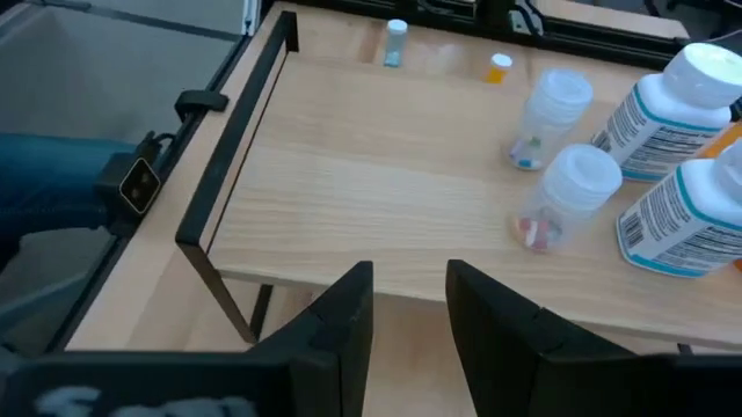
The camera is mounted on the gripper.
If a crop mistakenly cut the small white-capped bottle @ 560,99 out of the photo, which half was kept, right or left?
Left
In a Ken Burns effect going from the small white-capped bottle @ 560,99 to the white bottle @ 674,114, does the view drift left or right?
Right
